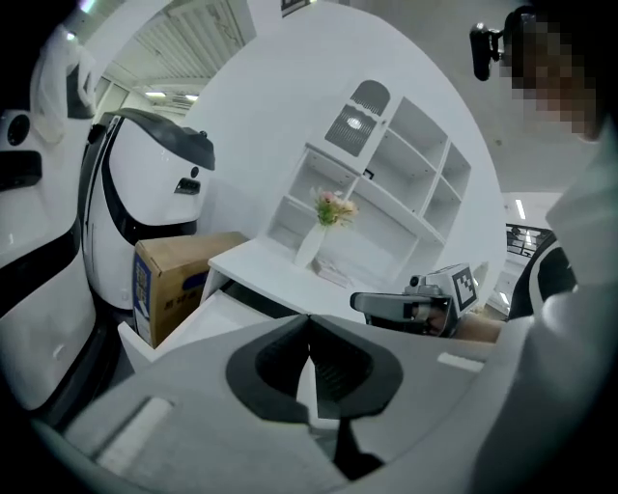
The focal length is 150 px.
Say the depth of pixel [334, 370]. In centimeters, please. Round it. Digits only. 7
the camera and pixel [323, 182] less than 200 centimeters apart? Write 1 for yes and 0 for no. 1
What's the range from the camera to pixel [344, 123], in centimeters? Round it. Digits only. 60
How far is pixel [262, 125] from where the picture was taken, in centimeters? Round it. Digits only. 85
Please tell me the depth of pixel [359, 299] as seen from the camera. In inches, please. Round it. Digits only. 7
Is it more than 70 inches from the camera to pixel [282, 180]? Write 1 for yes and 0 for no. 0
